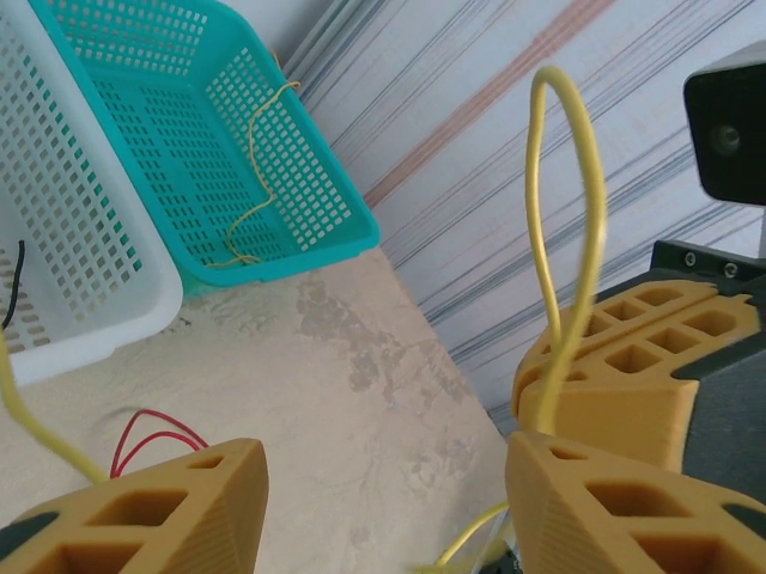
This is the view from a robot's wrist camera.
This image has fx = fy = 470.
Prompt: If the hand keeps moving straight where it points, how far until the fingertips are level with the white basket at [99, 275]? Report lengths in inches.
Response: 8.8 in

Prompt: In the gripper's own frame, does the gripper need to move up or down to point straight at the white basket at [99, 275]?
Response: down

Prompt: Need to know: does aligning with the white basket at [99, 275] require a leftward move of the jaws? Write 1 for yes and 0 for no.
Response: 1

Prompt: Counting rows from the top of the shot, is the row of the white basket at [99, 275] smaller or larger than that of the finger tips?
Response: smaller

